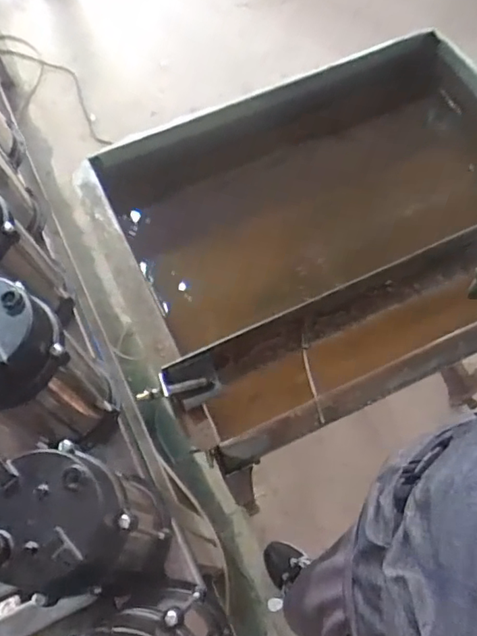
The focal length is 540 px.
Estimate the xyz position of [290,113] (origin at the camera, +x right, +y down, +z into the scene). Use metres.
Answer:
(0.097, -0.376, 1.017)

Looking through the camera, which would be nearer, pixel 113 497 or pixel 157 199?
pixel 113 497

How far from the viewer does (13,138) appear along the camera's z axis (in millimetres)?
922

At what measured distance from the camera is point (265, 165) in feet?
3.338

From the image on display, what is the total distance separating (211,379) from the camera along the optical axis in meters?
0.741

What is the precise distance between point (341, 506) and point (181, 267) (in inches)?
31.56

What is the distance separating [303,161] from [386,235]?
0.207m

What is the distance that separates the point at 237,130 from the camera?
3.260 ft

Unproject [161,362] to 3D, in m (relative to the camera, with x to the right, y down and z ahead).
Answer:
(-0.111, 0.065, 0.782)

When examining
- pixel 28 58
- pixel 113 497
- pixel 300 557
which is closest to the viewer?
pixel 113 497

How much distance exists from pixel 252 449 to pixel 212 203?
487 mm

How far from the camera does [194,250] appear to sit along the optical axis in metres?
0.978

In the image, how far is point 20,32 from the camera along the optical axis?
83.54 inches

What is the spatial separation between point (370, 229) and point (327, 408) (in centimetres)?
40.7

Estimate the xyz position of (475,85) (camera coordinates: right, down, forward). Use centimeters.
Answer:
(42.6, -41.6, 98.3)

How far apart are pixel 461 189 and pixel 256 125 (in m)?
0.391

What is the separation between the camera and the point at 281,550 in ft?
4.328

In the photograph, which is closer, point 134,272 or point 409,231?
point 134,272

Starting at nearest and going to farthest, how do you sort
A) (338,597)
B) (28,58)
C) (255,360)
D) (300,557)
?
(338,597) → (255,360) → (300,557) → (28,58)

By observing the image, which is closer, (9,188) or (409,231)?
(9,188)

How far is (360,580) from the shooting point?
0.535 metres

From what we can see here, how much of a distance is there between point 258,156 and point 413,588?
31.18 inches

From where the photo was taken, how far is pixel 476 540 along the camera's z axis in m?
0.331
